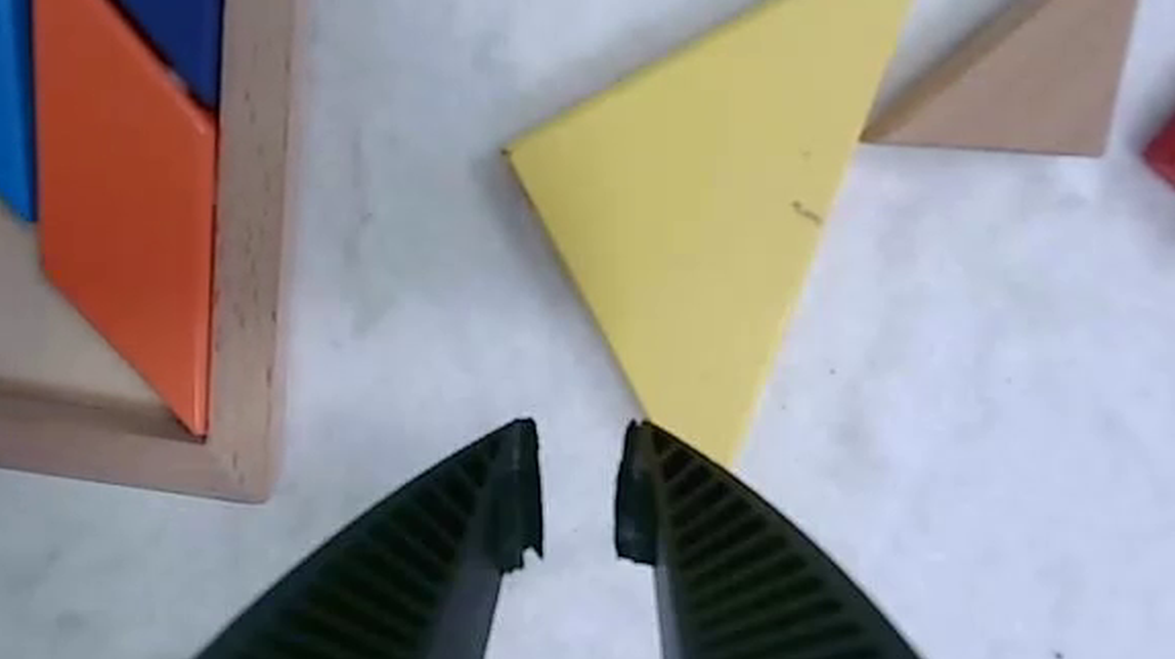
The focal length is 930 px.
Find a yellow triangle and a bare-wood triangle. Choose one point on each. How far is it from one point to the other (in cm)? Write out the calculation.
Yellow triangle: at (723, 228), depth ≈ 13.5 cm
Bare-wood triangle: at (1040, 56), depth ≈ 12.6 cm
Gap in the image plane ≈ 4.7 cm
Depth gap = 13.5 − 12.6 = 0.9 cm
Straight-line distance = √(gap in the image plane² + depth gap²) = √(4.7² + 0.9²) = 4.8 cm
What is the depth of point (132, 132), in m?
0.136
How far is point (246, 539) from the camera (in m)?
0.159
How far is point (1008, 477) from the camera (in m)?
0.151
